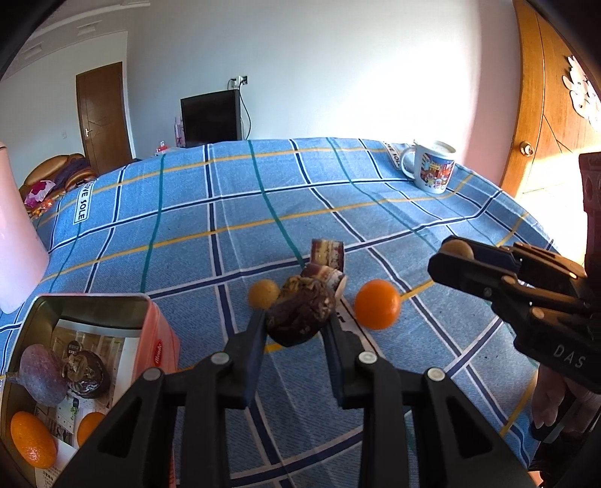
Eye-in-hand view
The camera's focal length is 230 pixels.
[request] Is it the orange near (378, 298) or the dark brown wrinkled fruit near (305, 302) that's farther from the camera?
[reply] Of the orange near (378, 298) and the dark brown wrinkled fruit near (305, 302), the one farther from the camera is the orange.
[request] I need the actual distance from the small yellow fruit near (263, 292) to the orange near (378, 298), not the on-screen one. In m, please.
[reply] The Euclidean distance from the small yellow fruit near (263, 292) to the orange near (378, 298) measures 0.082 m.
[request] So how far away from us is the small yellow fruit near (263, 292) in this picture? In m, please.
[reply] The z-distance from the camera to the small yellow fruit near (263, 292) is 0.164 m.
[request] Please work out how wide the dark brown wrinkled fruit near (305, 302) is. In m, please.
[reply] A grasp on the dark brown wrinkled fruit near (305, 302) requires a jaw opening of about 0.025 m.
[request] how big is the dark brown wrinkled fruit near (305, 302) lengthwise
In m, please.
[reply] End to end, the dark brown wrinkled fruit near (305, 302) spans about 0.036 m.
